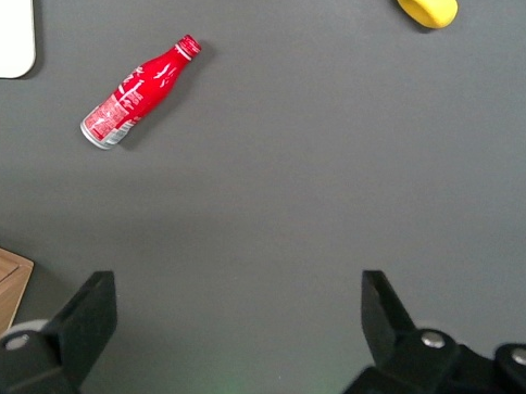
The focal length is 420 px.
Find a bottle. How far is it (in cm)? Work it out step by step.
Position in the image: (150, 83)
Endpoints: (91, 142), (194, 39)
Size in the image = √((194 − 91)² + (142 − 39)²) = 146 px
Physical size ≈ 18.7 cm
Distance = focal length × physical size ÷ size in the image = 420 × 18.7 ÷ 146 = 53.8 cm
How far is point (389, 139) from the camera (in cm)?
59.5
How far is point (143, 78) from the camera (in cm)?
52.6
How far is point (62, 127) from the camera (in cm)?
58.6
